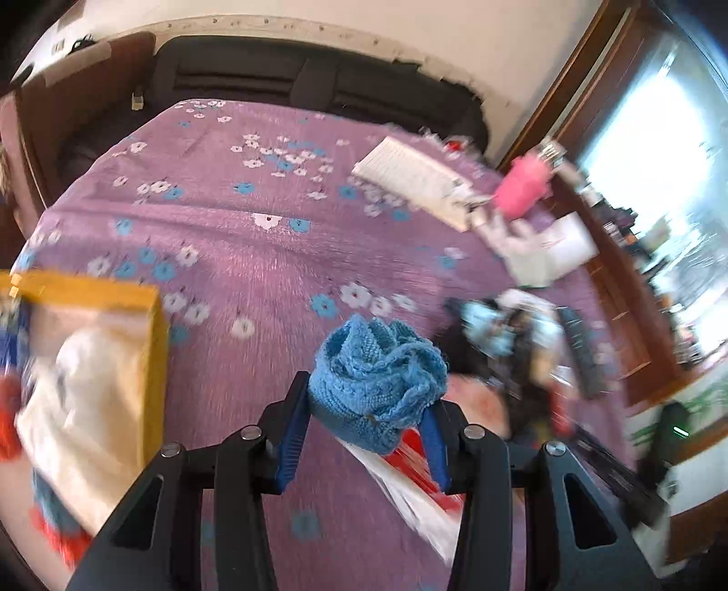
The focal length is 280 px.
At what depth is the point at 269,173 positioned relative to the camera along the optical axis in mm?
313

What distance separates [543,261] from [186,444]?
0.47m

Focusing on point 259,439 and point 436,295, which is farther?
point 436,295

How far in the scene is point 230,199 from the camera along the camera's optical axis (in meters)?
0.27

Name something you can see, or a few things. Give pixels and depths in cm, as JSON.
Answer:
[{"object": "yellow bag", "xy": [155, 346], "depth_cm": 13.7}, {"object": "blue knitted cloth", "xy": [378, 382], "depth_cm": 9.5}]

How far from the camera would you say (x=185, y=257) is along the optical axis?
20.8cm

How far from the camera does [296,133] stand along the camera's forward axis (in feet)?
1.30

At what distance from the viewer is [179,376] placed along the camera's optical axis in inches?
6.32

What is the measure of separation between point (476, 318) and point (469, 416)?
0.08m

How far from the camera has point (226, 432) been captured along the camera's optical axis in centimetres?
15.4

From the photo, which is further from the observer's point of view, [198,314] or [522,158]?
[522,158]

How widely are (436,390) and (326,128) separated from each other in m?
0.50

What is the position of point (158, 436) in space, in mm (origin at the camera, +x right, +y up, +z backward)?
(-126, -81, -124)

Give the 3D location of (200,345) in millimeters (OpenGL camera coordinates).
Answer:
(-118, -29, -178)

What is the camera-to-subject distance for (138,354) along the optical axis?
0.407 ft

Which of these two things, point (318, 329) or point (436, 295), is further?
point (436, 295)

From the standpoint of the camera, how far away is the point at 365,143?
1.451 ft

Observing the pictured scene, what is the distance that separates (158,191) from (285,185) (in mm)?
159
